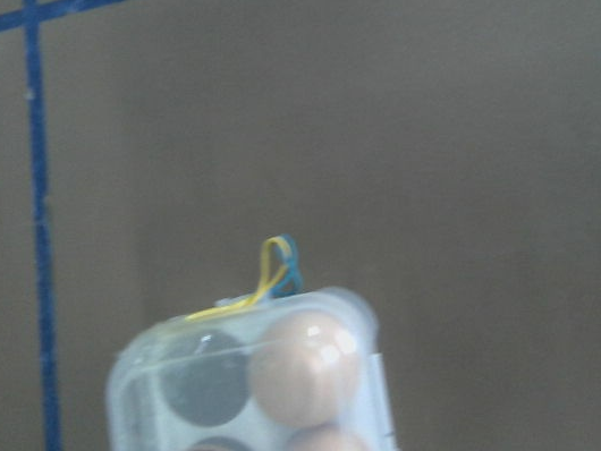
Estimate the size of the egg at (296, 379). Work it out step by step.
True span ~ 4.5 cm
Edges: (267, 414), (342, 324)
Span in the image = sqrt((342 - 267)**2 + (414 - 324)**2) = 117 px
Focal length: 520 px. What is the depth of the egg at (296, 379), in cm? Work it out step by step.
Distance from the camera = focal length * true span / span in the image = 520 * 4.5 / 117 = 20.0 cm
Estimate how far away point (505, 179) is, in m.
0.237
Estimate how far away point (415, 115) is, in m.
0.247
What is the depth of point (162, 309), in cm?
26.5
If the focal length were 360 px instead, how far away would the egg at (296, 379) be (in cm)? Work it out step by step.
Distance from the camera = focal length * true span / span in the image = 360 * 4.5 / 117 = 13.8 cm
